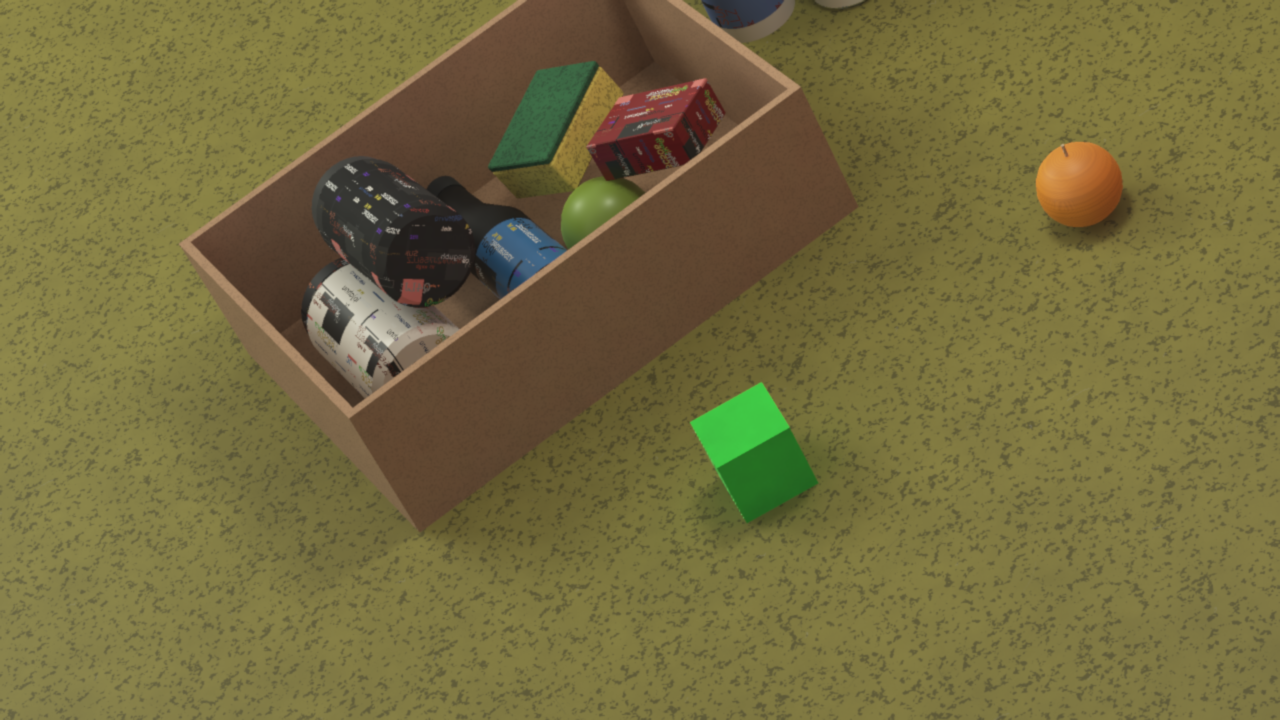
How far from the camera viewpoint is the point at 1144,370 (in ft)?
8.751

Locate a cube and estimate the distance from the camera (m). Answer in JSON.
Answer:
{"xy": [754, 452], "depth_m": 2.680}

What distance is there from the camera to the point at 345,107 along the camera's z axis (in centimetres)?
325.4

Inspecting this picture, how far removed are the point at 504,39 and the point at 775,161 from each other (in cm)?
30.1

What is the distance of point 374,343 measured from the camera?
9.430 feet

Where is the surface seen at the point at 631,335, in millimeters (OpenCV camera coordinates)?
(-6, -18, 2855)

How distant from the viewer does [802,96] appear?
9.307ft

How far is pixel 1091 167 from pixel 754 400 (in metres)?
0.288

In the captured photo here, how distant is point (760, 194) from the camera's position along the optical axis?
285.7 centimetres

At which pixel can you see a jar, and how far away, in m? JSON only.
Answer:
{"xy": [393, 231], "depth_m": 2.827}

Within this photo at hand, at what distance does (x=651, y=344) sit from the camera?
2.867 metres

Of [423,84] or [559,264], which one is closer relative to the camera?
[559,264]

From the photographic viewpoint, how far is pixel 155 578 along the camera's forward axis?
9.571 ft

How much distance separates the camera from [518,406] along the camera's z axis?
2832 millimetres

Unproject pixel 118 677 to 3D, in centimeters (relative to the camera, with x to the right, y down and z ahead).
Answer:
(-37.4, 22.8, 285.4)

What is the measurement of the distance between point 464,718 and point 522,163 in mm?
466

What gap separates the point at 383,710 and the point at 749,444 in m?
0.311
